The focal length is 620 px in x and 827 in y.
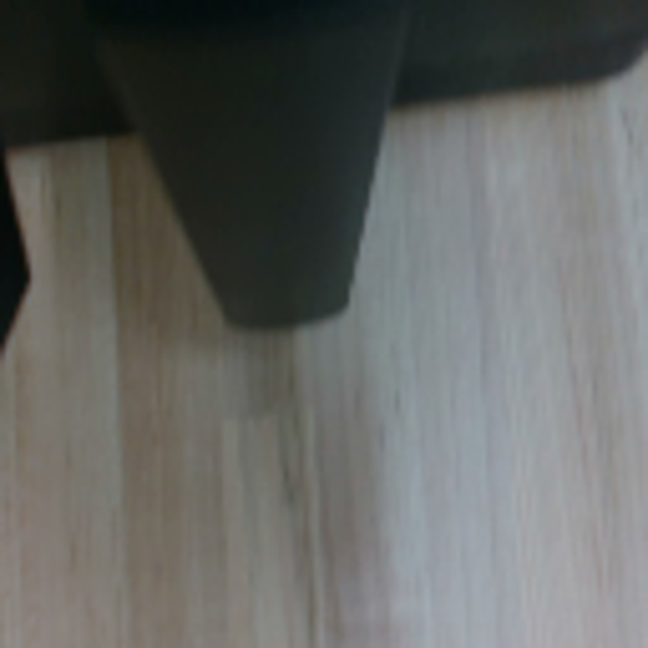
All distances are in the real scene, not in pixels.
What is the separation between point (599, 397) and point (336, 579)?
0.096m

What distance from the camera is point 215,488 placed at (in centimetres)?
20.3

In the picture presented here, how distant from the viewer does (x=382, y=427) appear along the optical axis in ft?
0.668

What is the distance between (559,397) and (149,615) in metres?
0.141

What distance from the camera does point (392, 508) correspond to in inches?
7.93

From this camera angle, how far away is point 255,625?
19.9 cm

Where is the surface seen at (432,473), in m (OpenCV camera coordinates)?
(0.035, 0.037, 0.202)

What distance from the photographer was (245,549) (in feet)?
0.660

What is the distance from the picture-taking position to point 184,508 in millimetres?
202

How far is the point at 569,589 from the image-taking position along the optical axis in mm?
199

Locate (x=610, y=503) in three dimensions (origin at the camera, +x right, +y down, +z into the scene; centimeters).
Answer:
(9.1, 4.3, 20.2)

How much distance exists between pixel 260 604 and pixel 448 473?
0.068 m

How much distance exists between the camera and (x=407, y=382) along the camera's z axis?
0.205 meters

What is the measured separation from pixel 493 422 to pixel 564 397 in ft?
0.078

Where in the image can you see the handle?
(260, 174)
